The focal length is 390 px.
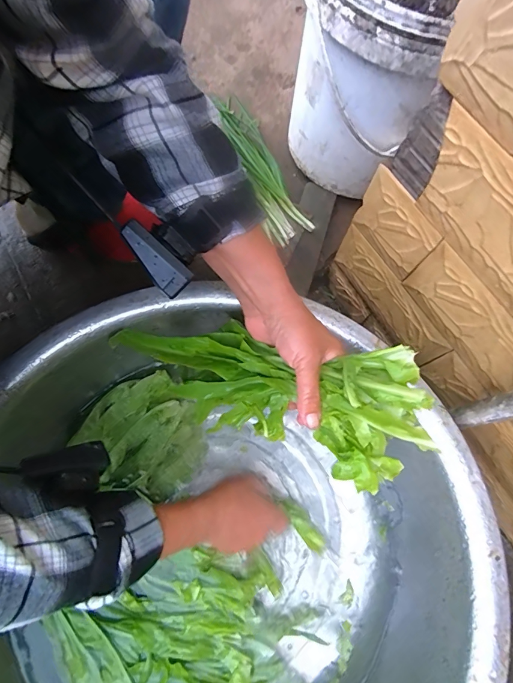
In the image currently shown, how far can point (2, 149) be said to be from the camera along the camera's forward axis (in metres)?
0.256

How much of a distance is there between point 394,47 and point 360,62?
0.160 ft

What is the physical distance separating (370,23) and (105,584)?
1.851 feet

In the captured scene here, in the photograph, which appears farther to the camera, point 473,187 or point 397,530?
point 397,530

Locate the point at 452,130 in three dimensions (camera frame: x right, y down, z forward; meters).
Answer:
(0.156, -0.168, 0.308)

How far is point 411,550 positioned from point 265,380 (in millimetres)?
295

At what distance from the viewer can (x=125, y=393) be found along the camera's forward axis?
0.501 metres

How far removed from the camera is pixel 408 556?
0.456 m

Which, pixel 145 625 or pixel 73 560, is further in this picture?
pixel 145 625

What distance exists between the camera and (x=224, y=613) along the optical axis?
42.6 cm

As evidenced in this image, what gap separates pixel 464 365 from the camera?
17.36 inches

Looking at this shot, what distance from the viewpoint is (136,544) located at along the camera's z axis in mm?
307

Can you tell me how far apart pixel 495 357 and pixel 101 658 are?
51.5 cm

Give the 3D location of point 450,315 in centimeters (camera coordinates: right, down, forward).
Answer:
(20.7, -2.8, 41.4)

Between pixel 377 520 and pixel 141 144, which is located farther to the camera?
pixel 377 520

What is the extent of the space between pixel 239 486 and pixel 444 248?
0.320 meters

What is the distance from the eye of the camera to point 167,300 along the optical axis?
427 millimetres

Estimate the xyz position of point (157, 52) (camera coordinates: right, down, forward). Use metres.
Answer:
(-0.067, -0.197, 0.264)

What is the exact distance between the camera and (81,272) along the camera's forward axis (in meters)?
0.576

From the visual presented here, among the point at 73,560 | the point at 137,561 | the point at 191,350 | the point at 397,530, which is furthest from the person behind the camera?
the point at 397,530

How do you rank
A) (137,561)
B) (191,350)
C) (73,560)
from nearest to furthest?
(73,560) → (137,561) → (191,350)

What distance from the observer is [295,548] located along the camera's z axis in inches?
18.57

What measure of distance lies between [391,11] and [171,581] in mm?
641
